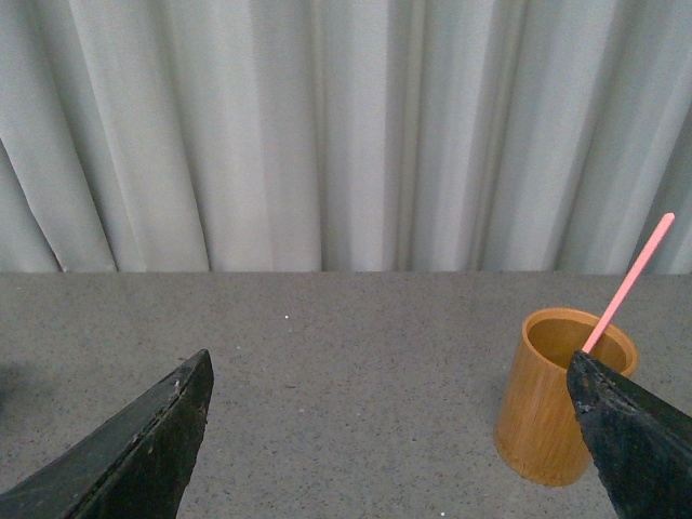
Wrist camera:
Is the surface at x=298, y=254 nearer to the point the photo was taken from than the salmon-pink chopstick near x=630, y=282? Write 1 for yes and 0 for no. 0
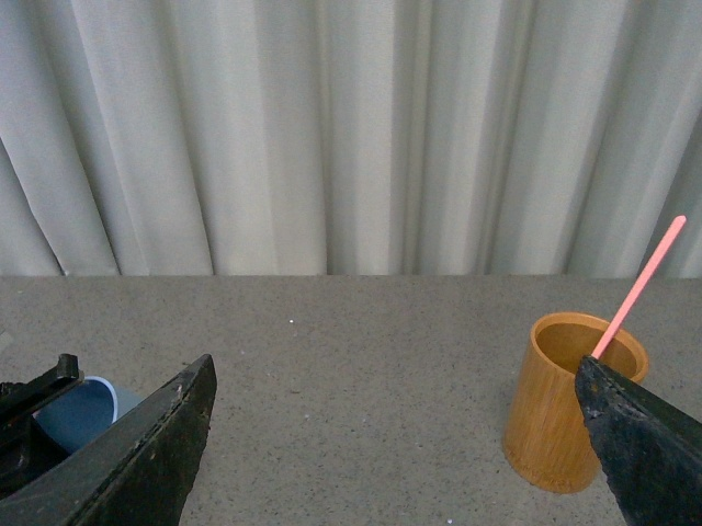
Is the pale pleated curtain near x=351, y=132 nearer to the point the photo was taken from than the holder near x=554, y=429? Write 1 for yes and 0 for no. 0
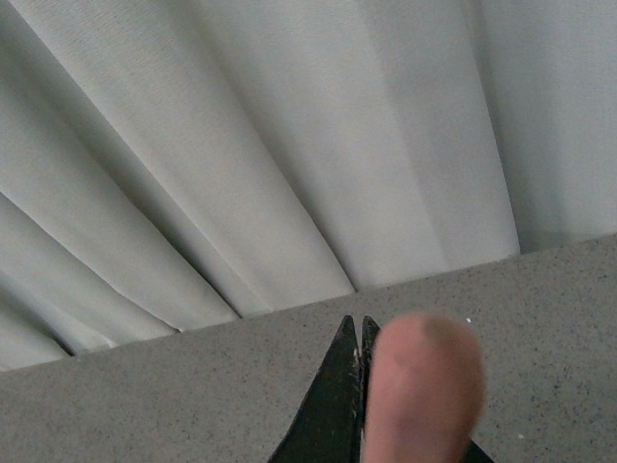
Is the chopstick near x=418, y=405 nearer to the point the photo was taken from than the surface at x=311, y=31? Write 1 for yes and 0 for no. 1
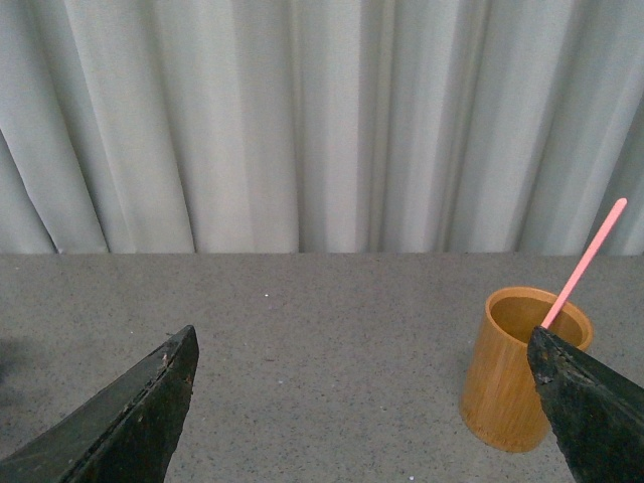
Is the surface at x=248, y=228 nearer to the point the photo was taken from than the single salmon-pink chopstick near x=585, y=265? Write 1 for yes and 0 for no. 0
